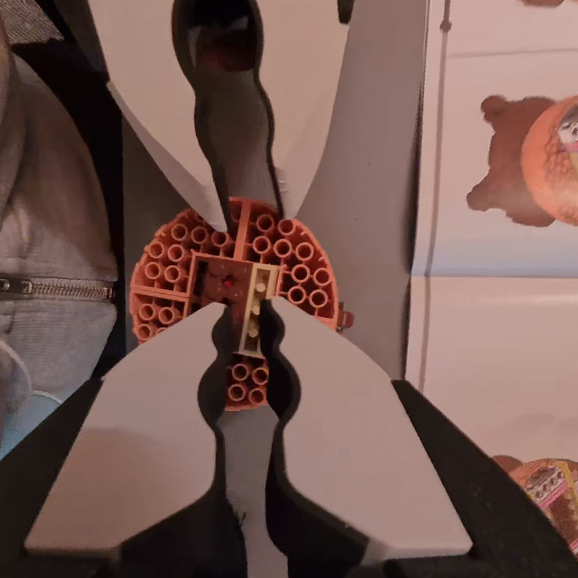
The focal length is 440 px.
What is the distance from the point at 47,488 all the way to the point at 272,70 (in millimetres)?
120

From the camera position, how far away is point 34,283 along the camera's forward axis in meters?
0.200

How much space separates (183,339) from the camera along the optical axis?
0.105 metres

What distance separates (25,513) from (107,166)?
284 mm

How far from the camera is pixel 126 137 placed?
231mm

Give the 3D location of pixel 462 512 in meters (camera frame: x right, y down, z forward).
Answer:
(0.026, 0.035, 0.067)

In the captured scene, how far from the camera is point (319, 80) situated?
13.5 cm

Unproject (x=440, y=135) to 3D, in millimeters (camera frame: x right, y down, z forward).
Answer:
(66, -66, 215)

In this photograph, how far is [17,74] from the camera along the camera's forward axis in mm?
225

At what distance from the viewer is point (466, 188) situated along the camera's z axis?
0.209 metres

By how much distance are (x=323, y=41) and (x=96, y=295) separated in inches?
6.77

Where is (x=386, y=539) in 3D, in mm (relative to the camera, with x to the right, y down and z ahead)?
(14, 37, 61)

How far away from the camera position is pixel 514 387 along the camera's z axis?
20.7 cm

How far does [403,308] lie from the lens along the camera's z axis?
21.6 cm

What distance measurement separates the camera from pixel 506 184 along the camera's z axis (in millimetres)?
208
